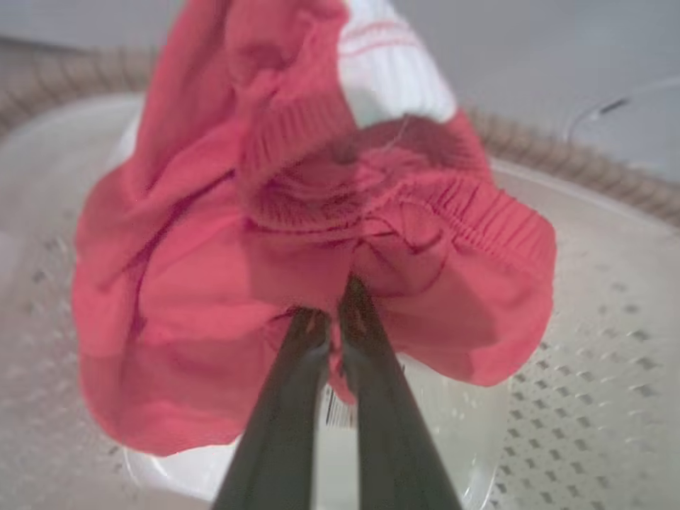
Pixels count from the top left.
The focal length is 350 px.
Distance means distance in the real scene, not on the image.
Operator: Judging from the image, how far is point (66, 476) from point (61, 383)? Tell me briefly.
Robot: I'd say 61 mm.
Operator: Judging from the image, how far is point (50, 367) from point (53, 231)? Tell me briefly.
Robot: I'd say 84 mm.
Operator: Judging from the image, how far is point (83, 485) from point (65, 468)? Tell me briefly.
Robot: I'd say 20 mm.
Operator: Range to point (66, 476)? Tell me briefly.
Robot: Roughly 203 mm.
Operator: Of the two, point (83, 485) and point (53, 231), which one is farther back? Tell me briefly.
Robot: Point (83, 485), I'd say.
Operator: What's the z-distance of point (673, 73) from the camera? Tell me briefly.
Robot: Somewhere near 133 mm.
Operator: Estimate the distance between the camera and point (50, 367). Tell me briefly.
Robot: Roughly 186 mm from the viewpoint.
